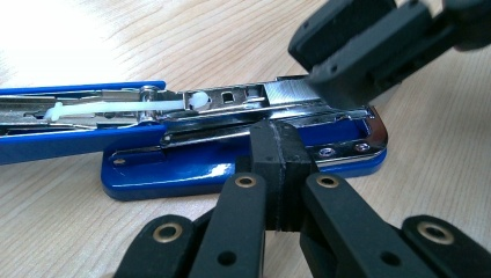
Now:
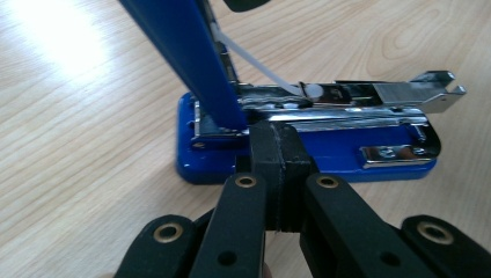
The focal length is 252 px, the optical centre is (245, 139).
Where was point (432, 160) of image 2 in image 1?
[379, 154]
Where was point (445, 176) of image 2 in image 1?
[399, 169]
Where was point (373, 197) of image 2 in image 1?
hidden
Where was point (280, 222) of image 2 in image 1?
on the gripper
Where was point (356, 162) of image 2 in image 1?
hidden
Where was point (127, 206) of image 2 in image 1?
[49, 231]
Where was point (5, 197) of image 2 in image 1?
out of view
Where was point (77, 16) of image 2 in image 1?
[13, 32]
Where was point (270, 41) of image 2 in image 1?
[219, 40]
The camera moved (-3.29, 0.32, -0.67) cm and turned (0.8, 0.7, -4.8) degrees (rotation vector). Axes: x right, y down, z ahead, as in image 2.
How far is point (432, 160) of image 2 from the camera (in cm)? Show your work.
Match in image 1: (379, 154)
Lens distortion: small
Without the rotation = (379, 154) rotated by (-0.8, -0.7, 4.8) degrees = (373, 168)
Disparity in x = 373 - 432 = -59 px
Pixels from centre = 373 - 245 = 128 px
Depth = (focal length · move right - pixels from centre · move ahead) / disparity = (252 · (-3.29) - 128 · (-0.67)) / (-59) = (-829.08 - (-85.76)) / (-59) = -743.32 / (-59) = 12.6 cm
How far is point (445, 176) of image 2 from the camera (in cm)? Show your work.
Match in image 1: (399, 169)
Lens distortion: small
Without the rotation = (399, 169) rotated by (-0.8, -0.7, 4.8) degrees = (392, 185)
Disparity in x = 392 - 445 = -53 px
Pixels from centre = 392 - 245 = 147 px
Depth = (focal length · move right - pixels from centre · move ahead) / disparity = (252 · (-3.29) - 147 · (-0.67)) / (-53) = (-829.08 - (-98.49)) / (-53) = -730.59 / (-53) = 13.8 cm
